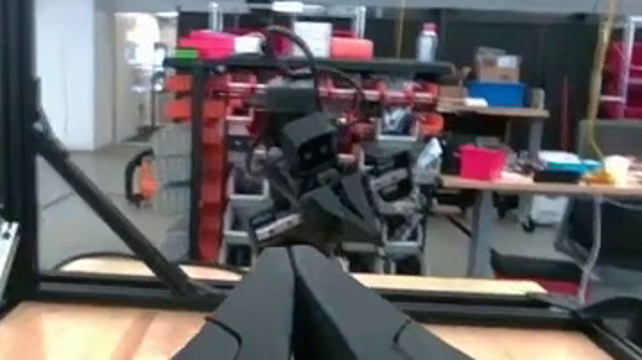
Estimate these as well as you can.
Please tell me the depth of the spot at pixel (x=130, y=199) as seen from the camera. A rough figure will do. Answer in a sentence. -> I'd say 13 feet.
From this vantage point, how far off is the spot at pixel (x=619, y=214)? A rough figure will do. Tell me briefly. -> Maybe 9 feet.
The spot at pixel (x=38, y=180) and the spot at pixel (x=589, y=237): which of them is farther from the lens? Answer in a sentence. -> The spot at pixel (x=589, y=237) is the farther one.
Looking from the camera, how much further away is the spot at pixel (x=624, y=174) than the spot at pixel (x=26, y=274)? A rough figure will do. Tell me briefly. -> 6 feet behind.
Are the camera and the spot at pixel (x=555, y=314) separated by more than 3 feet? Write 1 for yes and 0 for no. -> 0
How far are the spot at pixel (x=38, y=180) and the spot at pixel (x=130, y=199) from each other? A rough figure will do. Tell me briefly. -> Looks like 12 feet.
